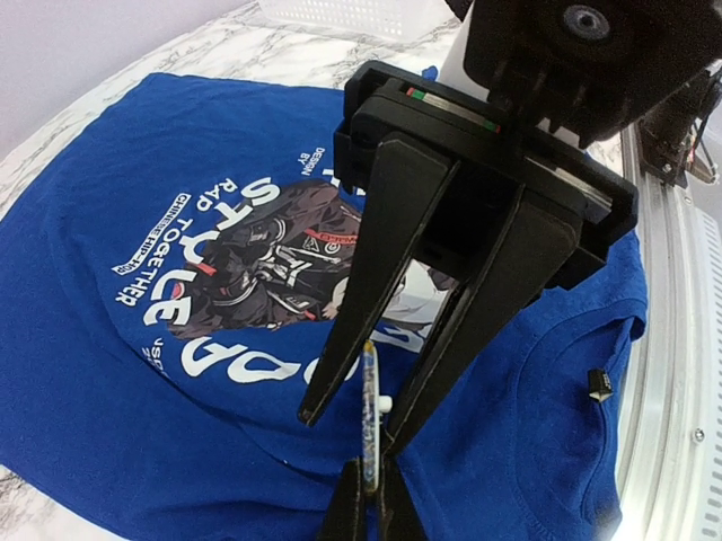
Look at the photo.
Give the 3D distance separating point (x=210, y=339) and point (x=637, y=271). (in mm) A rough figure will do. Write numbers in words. three hundred two millimetres
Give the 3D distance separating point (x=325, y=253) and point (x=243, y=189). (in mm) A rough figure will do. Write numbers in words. ninety-five millimetres
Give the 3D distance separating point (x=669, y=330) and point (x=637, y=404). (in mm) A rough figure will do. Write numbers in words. seventy-seven millimetres
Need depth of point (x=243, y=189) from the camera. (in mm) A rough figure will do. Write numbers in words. two hundred eighty-eight millimetres
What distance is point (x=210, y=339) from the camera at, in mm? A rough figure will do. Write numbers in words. two hundred eight millimetres
